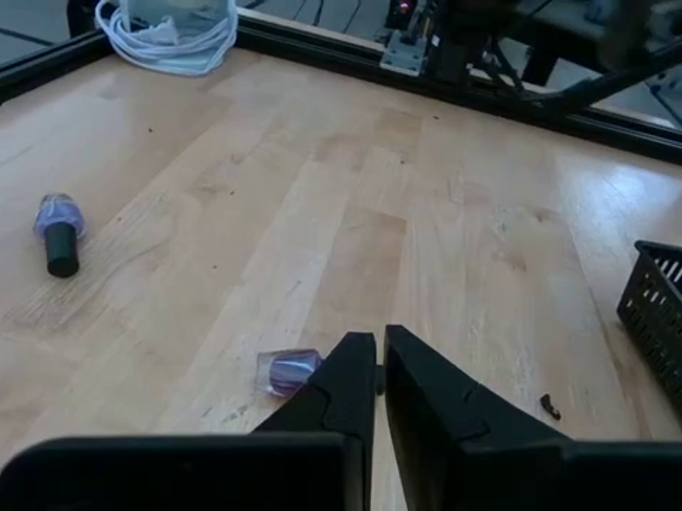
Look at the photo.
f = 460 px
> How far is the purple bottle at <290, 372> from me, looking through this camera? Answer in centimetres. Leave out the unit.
21.8
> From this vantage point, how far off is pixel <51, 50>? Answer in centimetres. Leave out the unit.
43.8
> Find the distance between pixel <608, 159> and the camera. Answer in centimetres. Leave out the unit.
54.2
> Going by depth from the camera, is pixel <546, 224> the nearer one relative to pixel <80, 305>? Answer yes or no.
No
